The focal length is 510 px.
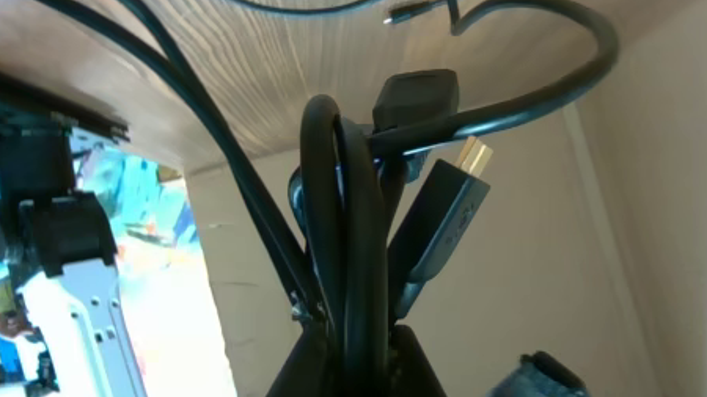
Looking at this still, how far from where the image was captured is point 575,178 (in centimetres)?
100.1

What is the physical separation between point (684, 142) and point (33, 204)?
2.669 feet

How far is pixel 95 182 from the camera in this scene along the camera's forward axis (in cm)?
248.7

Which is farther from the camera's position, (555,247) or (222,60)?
(555,247)

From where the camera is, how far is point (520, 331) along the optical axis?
3.232ft

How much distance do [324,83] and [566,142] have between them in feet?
1.956

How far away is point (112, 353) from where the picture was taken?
0.424 meters

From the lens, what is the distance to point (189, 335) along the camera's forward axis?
2405 millimetres

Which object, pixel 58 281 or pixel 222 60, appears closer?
pixel 58 281

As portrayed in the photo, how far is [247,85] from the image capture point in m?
0.568

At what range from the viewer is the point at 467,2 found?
0.474 metres

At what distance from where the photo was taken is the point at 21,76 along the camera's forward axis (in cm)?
41.6

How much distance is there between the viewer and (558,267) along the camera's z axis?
992 millimetres

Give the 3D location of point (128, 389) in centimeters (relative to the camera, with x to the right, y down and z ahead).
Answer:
(-18.2, 15.4, 42.1)

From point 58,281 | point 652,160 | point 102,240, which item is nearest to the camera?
point 58,281

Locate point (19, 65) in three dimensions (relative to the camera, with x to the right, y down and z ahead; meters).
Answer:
(-0.262, -0.105, 0.394)

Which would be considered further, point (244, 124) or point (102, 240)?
point (244, 124)

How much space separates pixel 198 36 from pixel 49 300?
0.246 meters

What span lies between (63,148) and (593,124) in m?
0.882

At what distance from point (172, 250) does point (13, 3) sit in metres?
2.257

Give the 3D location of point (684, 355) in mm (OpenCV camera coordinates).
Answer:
(574, 272, 884)

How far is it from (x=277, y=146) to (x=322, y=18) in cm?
51.5

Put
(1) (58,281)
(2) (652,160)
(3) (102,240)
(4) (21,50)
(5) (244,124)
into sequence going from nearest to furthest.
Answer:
(4) (21,50) → (1) (58,281) → (3) (102,240) → (5) (244,124) → (2) (652,160)
